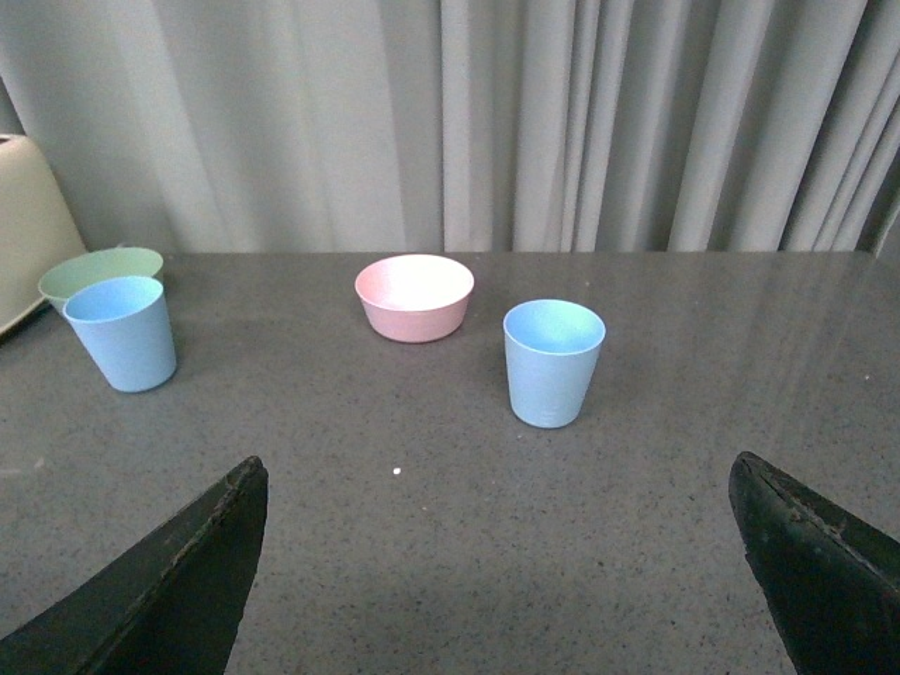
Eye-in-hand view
Is the width of the cup shorter than 0.2m? yes
What horizontal direction, left or right, takes the pink bowl located at 414,296 to the cup in this picture? right
